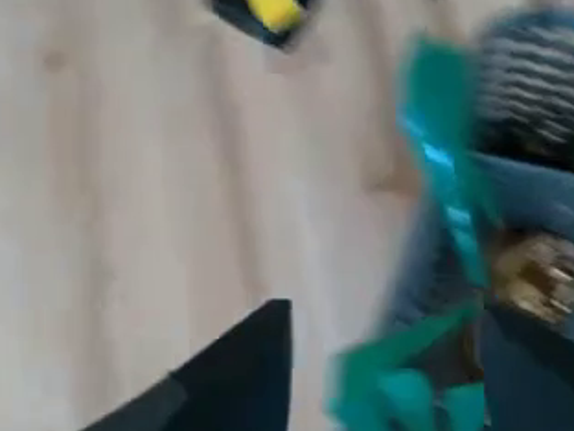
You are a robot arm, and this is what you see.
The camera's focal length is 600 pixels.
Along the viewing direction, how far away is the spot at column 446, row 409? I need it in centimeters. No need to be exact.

It's about 23 centimeters away.

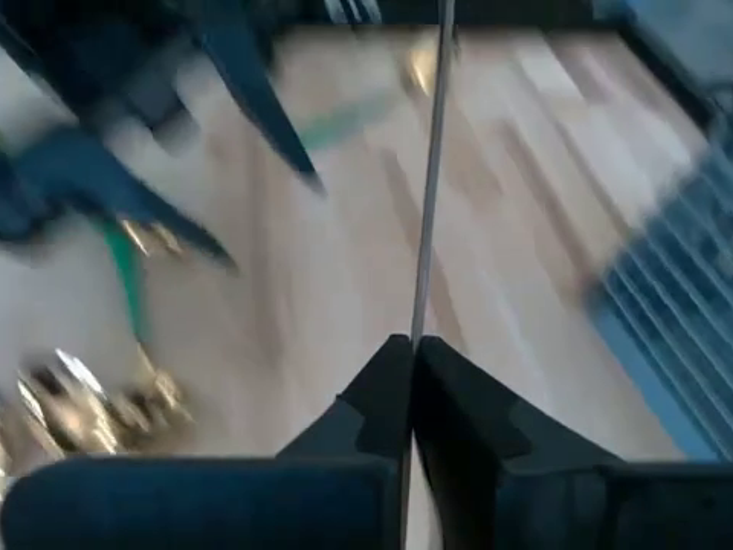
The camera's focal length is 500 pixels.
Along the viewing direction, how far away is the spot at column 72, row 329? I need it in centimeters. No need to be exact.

It's about 27 centimeters away.

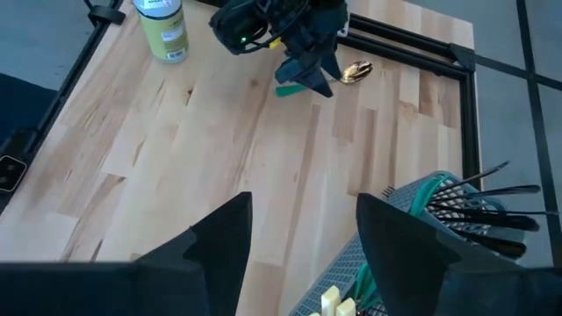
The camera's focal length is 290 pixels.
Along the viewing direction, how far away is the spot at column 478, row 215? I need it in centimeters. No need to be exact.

It's about 35 centimeters away.

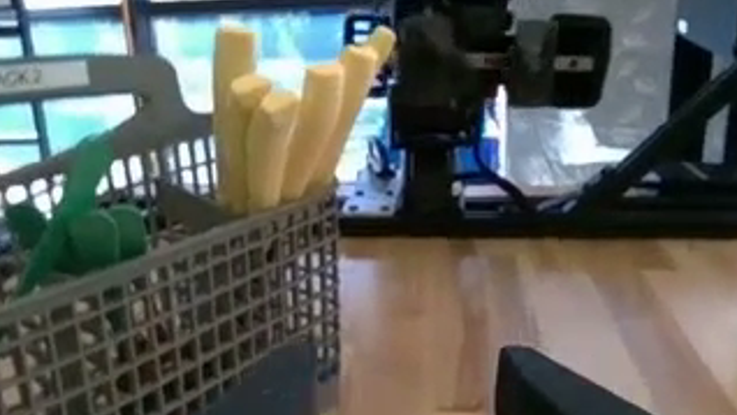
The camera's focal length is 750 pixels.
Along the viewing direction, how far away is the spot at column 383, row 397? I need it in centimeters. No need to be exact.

It's about 44 centimeters away.

